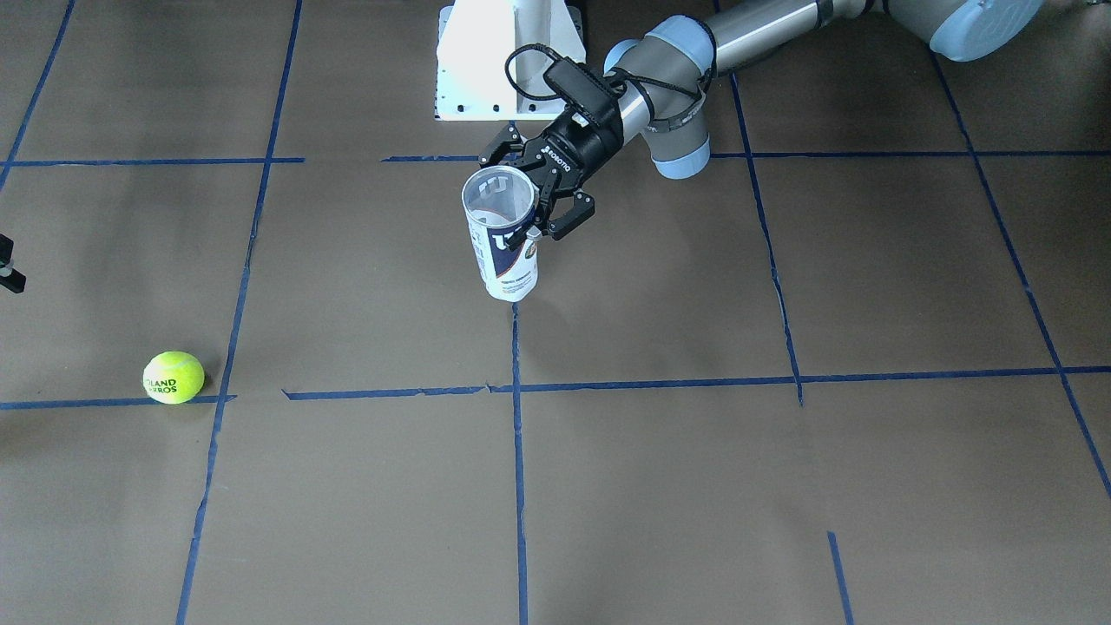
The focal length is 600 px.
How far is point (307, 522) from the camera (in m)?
0.75
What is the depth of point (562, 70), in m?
0.60
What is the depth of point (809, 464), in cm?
80.9
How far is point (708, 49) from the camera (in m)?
0.68
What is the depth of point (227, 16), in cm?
109.3
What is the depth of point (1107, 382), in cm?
88.1
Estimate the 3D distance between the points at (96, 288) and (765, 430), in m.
0.97
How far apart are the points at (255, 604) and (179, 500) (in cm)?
16.6
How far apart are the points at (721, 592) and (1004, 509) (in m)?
0.41
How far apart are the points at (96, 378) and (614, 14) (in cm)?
103.7
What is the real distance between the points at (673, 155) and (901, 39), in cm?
71.7
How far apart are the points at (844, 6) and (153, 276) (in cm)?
105.0
